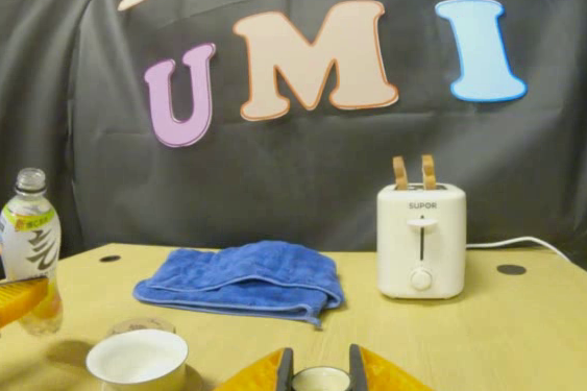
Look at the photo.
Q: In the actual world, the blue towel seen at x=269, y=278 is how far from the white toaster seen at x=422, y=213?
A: 22.5 centimetres
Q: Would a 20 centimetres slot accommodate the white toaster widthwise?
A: Yes
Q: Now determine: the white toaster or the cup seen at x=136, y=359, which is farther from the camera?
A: The white toaster
